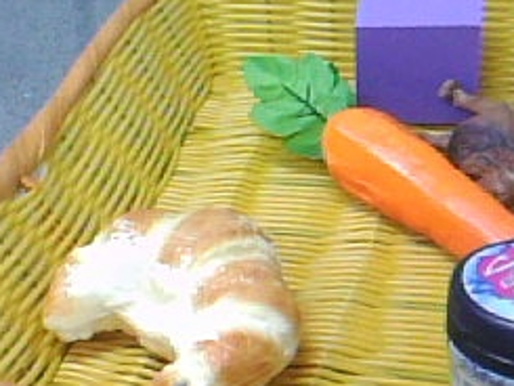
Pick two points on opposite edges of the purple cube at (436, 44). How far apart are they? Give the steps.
Real span ≈ 5.8 cm
Edges: (357, 44), (481, 44)
Apparent span = 481 - 357 = 124 px
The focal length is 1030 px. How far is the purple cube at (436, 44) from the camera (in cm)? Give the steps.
Depth = focal length * real span / apparent span = 1030 * 5.8 / 124 = 48.2 cm
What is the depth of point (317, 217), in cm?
48.2
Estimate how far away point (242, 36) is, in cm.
59.6
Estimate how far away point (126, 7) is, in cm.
54.9
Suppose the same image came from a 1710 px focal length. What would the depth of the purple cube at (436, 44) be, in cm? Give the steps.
Depth = focal length * real span / apparent span = 1710 * 5.8 / 124 = 80.0 cm
